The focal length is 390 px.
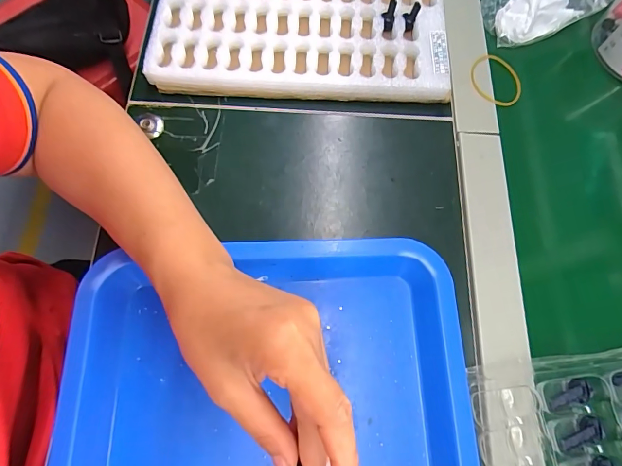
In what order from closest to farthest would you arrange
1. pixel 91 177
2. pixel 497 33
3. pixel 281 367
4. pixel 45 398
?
1. pixel 281 367
2. pixel 91 177
3. pixel 45 398
4. pixel 497 33

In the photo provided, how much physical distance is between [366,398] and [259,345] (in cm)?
13.8

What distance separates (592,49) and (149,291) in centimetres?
49.5

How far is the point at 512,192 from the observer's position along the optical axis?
85.8cm

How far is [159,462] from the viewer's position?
0.28 metres

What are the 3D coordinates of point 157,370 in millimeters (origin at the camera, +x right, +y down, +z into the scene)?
(-109, 98, 292)

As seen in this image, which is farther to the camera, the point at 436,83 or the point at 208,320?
the point at 436,83

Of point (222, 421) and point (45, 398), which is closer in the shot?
point (222, 421)

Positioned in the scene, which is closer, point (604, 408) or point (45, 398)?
point (604, 408)

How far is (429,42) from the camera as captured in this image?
0.35 m

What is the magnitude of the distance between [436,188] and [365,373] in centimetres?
16.5

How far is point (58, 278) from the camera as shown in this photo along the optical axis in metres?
0.42

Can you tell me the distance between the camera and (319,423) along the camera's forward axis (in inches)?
7.18

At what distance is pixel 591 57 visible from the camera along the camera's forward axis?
0.40 m

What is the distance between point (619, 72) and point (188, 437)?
0.51 meters

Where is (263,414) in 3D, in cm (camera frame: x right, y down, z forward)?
(-2.4, 9.2, 20.7)

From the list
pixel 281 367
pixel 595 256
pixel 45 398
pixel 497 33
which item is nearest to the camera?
pixel 281 367

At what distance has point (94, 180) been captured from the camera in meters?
0.26

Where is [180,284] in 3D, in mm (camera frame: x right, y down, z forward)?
(-72, 28, 223)

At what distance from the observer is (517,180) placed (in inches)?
32.72

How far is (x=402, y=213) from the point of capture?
333 mm

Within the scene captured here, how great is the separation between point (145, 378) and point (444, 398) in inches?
8.38

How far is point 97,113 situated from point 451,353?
304 mm
